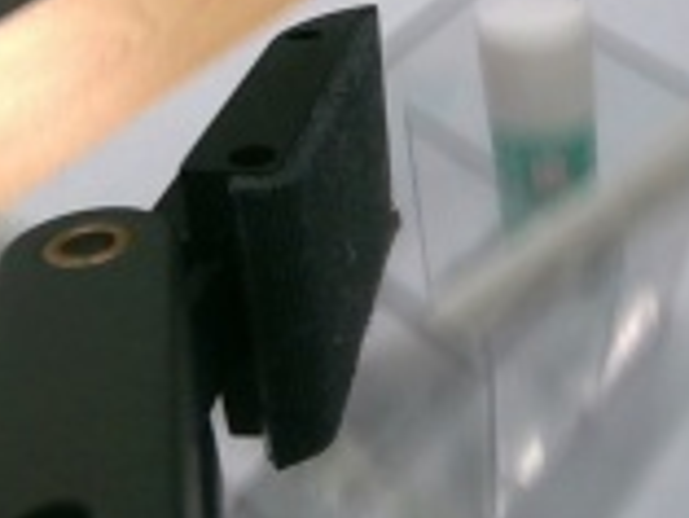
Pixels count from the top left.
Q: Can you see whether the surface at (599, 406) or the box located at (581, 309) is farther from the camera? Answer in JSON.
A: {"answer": "surface at (599, 406)"}
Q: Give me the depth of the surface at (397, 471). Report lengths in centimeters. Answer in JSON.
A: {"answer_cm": 15.8}
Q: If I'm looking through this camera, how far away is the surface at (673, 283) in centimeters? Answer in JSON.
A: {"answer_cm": 24.6}
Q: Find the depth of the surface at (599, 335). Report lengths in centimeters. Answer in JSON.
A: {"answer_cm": 21.8}
